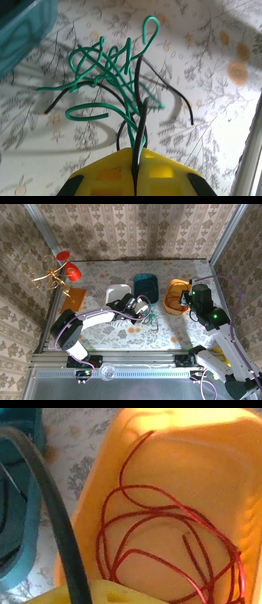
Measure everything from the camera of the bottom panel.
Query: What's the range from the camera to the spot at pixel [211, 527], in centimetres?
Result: 36.9
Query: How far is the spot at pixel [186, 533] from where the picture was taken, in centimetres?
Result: 38.0
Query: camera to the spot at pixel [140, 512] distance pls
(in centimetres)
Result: 39.0
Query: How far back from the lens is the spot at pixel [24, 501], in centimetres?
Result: 41.1
